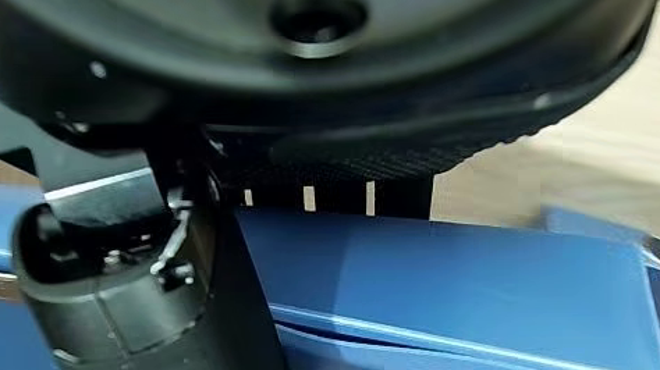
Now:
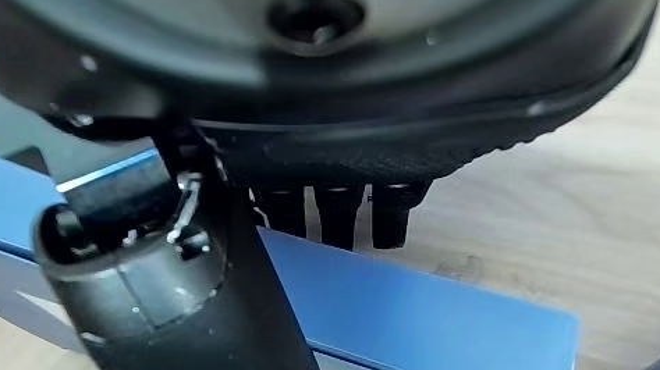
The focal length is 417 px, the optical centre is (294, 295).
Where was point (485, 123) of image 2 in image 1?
on the gripper
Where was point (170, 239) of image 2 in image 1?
moved
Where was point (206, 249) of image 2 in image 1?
moved
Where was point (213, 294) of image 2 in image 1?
moved
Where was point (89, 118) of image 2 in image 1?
on the gripper
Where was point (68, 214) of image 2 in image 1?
on the gripper
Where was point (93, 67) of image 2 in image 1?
on the gripper
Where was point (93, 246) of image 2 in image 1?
on the gripper
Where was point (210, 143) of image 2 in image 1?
on the gripper
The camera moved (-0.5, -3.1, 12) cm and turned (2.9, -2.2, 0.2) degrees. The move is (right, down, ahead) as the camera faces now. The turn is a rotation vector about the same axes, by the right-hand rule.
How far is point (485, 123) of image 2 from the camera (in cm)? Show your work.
Same point in image 1: it moves with the camera, so can't triangulate
Estimated depth ≈ 5.5 cm
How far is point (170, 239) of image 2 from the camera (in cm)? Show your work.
Same point in image 1: it moved, so can't triangulate
Estimated depth ≈ 5.5 cm
